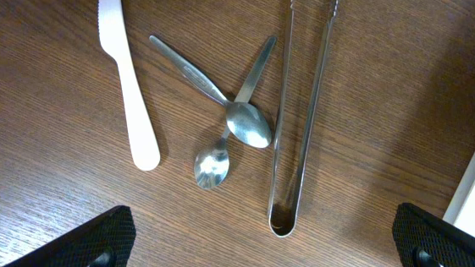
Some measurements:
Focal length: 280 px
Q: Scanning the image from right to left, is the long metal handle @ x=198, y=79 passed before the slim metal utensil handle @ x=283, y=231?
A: No
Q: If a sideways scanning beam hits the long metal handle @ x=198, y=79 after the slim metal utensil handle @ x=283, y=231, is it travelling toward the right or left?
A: Left
